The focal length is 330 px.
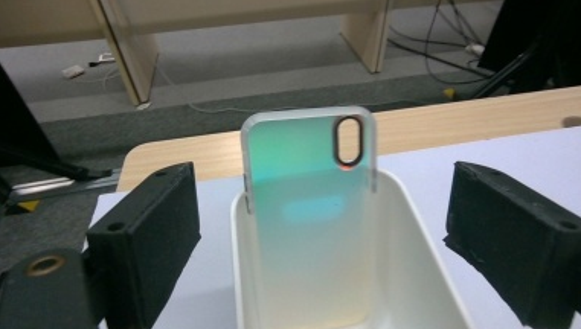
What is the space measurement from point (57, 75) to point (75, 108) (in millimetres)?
413

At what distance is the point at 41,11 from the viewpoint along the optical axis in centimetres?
128.2

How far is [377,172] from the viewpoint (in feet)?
0.651

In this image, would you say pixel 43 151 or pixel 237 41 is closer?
pixel 43 151

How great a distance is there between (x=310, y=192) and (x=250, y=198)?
3.5 cm

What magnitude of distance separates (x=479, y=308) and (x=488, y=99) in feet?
1.062

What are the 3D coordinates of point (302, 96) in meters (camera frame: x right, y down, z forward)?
(0.063, -0.346, 1.675)

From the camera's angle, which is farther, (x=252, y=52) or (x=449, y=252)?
(x=252, y=52)

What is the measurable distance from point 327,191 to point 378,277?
0.075 m

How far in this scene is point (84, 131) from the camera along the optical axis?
1480 millimetres

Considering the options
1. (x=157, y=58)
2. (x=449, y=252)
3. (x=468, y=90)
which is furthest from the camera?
(x=157, y=58)

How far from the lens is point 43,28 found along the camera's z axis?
1.322 m

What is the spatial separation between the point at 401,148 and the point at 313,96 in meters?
1.328

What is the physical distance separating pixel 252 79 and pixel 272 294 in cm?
168.5

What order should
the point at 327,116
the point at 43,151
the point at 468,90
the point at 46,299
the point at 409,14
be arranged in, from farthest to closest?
the point at 409,14 > the point at 468,90 > the point at 43,151 > the point at 327,116 > the point at 46,299

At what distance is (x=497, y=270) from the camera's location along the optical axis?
7.9cm

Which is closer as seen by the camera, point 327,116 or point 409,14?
point 327,116

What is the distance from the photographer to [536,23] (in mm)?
1178

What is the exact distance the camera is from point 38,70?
1.871 meters

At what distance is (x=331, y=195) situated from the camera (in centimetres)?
20.1

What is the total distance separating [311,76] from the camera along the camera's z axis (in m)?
1.810

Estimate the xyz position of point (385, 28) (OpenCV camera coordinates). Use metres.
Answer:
(0.477, -0.689, 1.638)

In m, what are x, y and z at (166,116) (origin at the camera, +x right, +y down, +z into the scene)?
(-0.579, -0.226, 1.557)
